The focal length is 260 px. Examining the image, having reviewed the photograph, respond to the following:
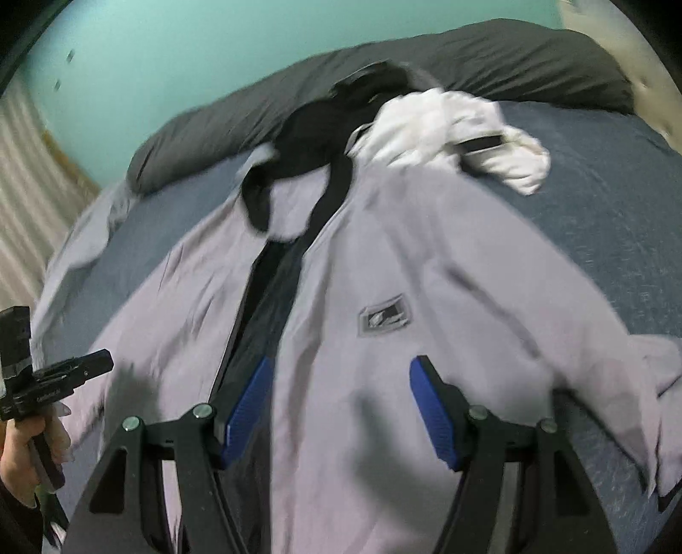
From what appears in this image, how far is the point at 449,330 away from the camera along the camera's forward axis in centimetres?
17.6

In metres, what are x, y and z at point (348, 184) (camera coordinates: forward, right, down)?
(0.295, 0.012, -0.127)

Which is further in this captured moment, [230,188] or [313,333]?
[230,188]

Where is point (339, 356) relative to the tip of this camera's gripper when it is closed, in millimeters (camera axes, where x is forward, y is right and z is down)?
(64, 0, 12)

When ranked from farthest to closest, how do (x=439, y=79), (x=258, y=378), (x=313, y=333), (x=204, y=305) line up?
(x=439, y=79) → (x=204, y=305) → (x=313, y=333) → (x=258, y=378)

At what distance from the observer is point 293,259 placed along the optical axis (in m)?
0.272

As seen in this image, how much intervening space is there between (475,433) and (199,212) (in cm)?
55.8

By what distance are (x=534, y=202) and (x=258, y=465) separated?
365 mm

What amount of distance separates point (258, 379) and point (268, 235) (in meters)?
0.245

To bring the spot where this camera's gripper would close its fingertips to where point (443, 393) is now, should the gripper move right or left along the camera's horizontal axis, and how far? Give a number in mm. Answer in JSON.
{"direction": "right", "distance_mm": 37}

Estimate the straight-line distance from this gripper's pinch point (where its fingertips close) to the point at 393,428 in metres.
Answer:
0.064

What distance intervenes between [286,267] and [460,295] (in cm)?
17.2

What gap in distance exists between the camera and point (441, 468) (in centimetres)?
12.3

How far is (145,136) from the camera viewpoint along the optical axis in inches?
33.55

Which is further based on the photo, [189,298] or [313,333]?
[189,298]

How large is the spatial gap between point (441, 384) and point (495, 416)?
2.6cm

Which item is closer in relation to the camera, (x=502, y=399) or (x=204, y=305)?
(x=502, y=399)

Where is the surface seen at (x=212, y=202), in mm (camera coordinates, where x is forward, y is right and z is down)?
(470, -257, -181)

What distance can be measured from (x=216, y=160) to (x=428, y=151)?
616 millimetres

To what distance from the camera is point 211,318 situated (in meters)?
0.266

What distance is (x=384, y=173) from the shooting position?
296 millimetres

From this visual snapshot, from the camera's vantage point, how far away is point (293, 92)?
513 millimetres

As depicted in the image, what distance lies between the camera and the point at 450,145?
25.5 cm

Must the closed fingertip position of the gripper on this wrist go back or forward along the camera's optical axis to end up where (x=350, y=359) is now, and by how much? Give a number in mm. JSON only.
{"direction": "forward", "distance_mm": 60}

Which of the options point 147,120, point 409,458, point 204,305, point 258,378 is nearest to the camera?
point 258,378

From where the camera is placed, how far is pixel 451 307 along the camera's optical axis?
185 mm

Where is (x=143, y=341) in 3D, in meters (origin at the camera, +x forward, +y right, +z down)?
(0.276, -0.263, 0.067)
